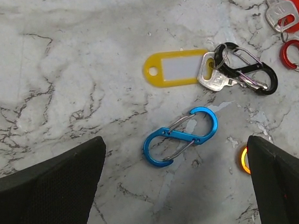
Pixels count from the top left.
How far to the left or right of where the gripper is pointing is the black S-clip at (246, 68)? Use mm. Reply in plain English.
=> Compared with the fingertips, the black S-clip at (246, 68) sits off to the side by 47 millimeters to the right.
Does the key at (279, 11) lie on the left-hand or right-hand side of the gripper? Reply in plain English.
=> Aligning the TCP with the key at (279, 11) requires a shift to the right.
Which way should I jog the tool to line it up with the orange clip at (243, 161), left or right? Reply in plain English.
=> To center on the orange clip at (243, 161), the arm must translate right.
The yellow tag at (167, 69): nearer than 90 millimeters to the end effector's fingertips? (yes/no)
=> Yes
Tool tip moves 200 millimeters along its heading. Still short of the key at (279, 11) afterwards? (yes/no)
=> No
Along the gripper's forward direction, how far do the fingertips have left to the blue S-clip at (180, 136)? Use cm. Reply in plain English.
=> The remaining forward travel before the fingers are even with the blue S-clip at (180, 136) is 0.9 centimeters.
